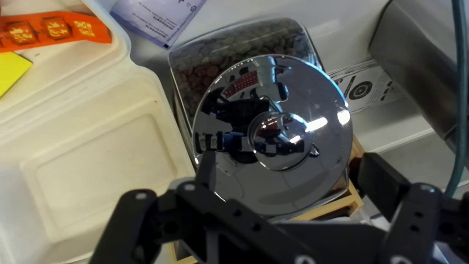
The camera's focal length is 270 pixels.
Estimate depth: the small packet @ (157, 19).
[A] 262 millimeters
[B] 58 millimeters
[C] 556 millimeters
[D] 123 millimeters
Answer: A
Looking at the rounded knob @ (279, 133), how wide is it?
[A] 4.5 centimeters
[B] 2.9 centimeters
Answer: A
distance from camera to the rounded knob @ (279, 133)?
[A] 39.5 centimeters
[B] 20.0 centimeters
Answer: B
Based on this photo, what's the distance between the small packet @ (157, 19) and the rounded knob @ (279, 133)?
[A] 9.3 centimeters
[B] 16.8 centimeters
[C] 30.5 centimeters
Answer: B
